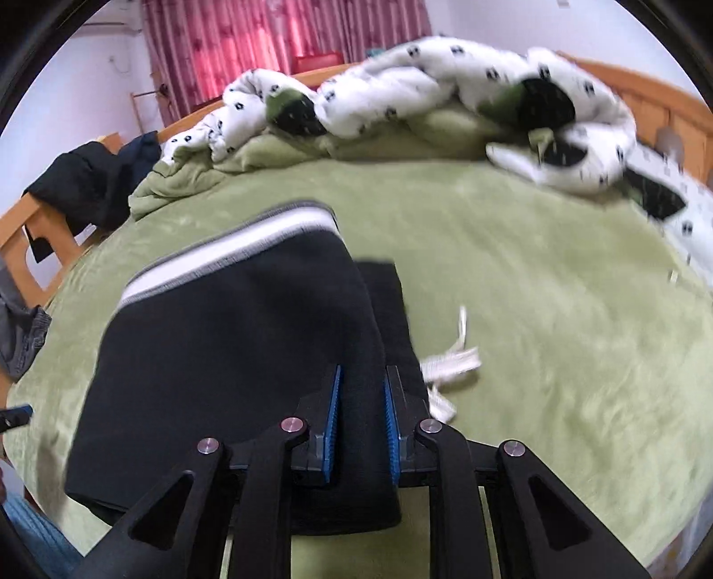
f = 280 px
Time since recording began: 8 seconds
Please tell me the depth of the bunched white patterned quilt seen at <424, 89> as seen from the camera. In cm, please.
Answer:
Around 41.7 cm.
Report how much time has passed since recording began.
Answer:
8 seconds have passed since recording began.
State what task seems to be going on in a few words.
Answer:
Folding clothing on a bed.
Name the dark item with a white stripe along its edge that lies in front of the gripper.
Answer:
It is a folded piece of black fabric, likely a garment.
need distance the bunched white patterned quilt seen at <424, 89> to the white drawstring seen at <450, 361>
In cm, please.
Answer:
Around 53.0 cm.
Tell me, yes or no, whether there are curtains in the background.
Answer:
Yes, there are reddish-pink curtains in the background.
